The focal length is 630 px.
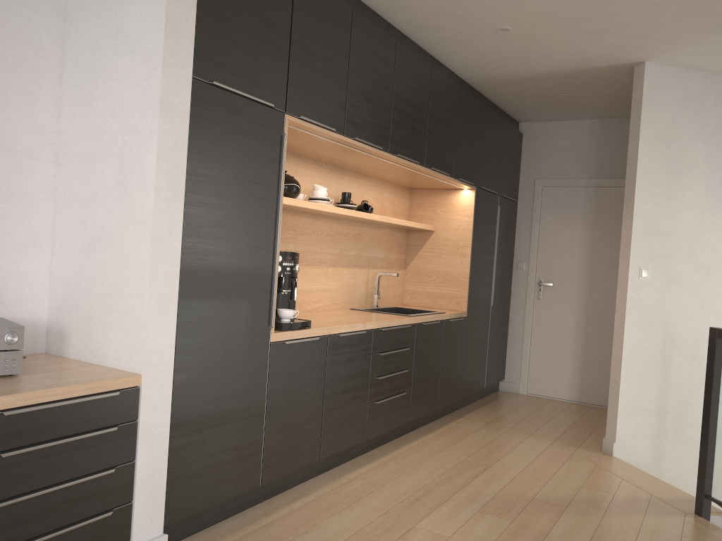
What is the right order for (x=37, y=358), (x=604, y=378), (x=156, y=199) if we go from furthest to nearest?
1. (x=604, y=378)
2. (x=37, y=358)
3. (x=156, y=199)

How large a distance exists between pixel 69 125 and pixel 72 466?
1.36 meters

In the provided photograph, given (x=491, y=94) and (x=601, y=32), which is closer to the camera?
(x=601, y=32)

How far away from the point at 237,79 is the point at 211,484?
68.5 inches

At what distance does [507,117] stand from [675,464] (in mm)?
3310

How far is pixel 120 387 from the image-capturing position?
7.39 feet

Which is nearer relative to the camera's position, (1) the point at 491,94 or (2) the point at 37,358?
(2) the point at 37,358

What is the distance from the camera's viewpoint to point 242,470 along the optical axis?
2.87 metres

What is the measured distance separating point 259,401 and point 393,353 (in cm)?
136

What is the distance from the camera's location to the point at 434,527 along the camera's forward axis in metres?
2.94

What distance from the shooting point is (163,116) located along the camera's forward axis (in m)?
2.33

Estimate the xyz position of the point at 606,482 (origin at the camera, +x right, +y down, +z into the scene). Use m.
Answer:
(1.46, 1.27, 3.73)

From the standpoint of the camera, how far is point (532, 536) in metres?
2.91

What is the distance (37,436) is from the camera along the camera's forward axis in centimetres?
199

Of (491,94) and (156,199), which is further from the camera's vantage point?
(491,94)

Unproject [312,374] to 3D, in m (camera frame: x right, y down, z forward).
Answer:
(-0.26, 0.55, 3.31)

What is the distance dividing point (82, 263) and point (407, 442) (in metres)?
2.58

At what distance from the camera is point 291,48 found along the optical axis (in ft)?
9.71

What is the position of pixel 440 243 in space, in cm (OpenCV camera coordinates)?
(68, -23, 535)

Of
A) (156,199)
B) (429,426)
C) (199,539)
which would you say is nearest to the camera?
(156,199)

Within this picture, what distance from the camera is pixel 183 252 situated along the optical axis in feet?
8.09

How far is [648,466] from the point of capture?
4351 millimetres

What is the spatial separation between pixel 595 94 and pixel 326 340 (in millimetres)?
3234
